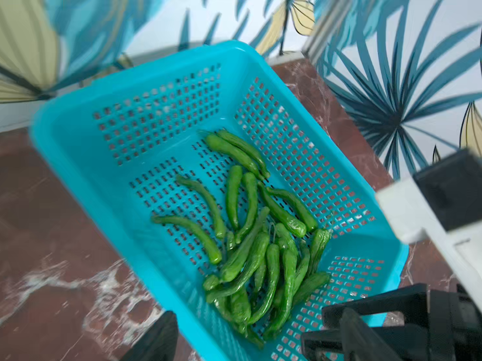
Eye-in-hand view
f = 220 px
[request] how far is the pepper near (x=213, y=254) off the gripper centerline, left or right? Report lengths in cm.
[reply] left by 5.6 cm
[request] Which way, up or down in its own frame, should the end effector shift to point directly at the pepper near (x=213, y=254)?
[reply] down
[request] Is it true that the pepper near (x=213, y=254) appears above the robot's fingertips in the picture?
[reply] yes
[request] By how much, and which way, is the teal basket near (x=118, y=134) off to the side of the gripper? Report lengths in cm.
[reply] left by 15.7 cm
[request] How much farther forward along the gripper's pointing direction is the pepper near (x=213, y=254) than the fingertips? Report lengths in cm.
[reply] 15.5 cm
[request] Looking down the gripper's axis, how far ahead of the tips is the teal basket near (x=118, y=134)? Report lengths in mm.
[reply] 187 mm
